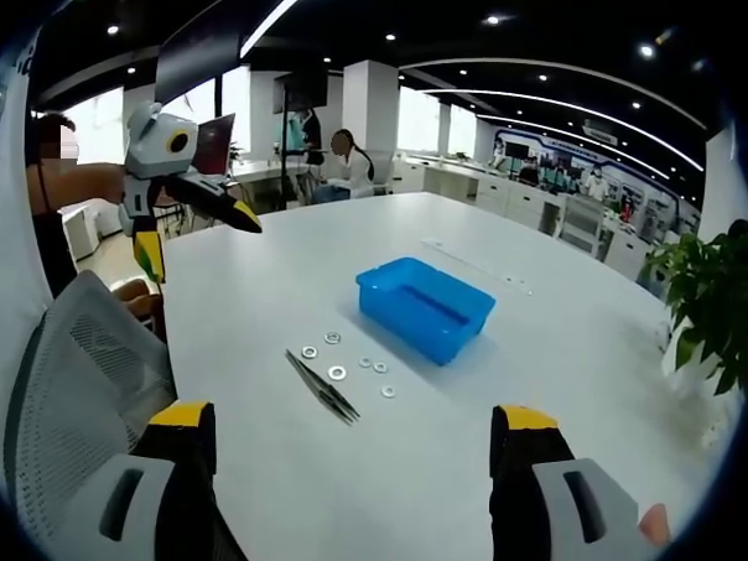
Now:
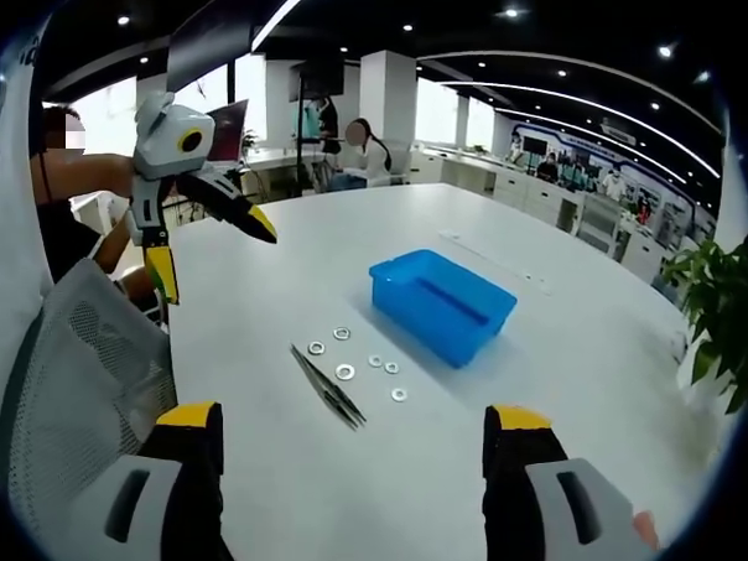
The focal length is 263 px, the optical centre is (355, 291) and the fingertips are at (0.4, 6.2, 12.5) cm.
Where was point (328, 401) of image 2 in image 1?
[323, 399]
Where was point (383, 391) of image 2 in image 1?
[373, 389]
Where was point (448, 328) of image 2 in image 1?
[432, 329]
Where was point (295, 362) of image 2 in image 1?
[290, 365]
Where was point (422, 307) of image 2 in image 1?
[407, 311]
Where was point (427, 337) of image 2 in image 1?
[413, 338]
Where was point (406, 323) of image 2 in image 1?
[392, 327]
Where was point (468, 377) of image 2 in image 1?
[452, 373]
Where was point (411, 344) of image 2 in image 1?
[398, 346]
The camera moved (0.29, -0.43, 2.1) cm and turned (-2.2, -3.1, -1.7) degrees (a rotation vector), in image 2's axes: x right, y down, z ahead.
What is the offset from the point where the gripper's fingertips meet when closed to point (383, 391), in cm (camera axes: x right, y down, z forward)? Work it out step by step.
In image 1: (373, 389)
Lens distortion: too large to triangulate
Depth by eye ≈ 24.5 cm
Right of the camera ≈ 2.7 cm
Down from the camera ≈ 10.0 cm
From the fingertips = (right, down, depth) - fingertips = (2.7, 10.0, 24.5) - (0.4, 6.2, 12.5) = (2.3, 3.8, 12.0) cm
If I closed now, would that point be between the fingertips? no
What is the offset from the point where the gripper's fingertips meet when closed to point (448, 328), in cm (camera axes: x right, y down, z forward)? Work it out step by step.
In image 1: (432, 329)
Lens distortion: small
Corrected for the turn = (432, 329) rotated by (2.2, 3.1, 1.7) degrees = (446, 322)
Shift in y = 322 - 328 = -6 px, too small to triangulate
Depth by eye ≈ 26.1 cm
Right of the camera ≈ 9.8 cm
Down from the camera ≈ 3.9 cm
From the fingertips = (right, down, depth) - fingertips = (9.8, 3.9, 26.1) - (0.4, 6.2, 12.5) = (9.4, -2.3, 13.6) cm
If I closed now, would that point be between the fingertips? no
